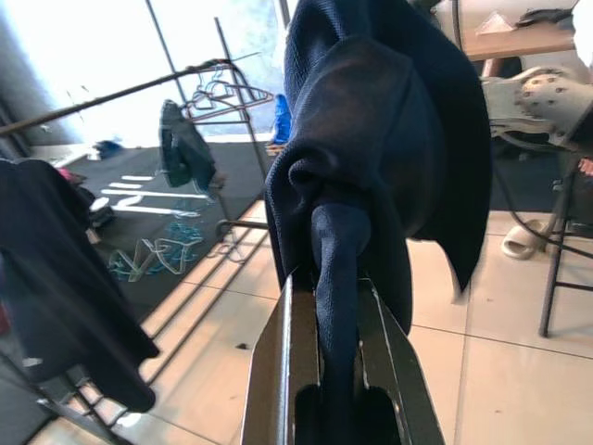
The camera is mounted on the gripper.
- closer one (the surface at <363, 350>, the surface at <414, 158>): surface at <363, 350>
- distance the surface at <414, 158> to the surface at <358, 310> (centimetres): 6.5
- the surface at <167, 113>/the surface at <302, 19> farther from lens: surface at <167, 113>
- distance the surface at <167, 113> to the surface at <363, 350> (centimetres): 114.9
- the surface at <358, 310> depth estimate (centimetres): 7.7
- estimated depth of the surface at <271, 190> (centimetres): 9.9
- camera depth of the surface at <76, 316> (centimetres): 81.9
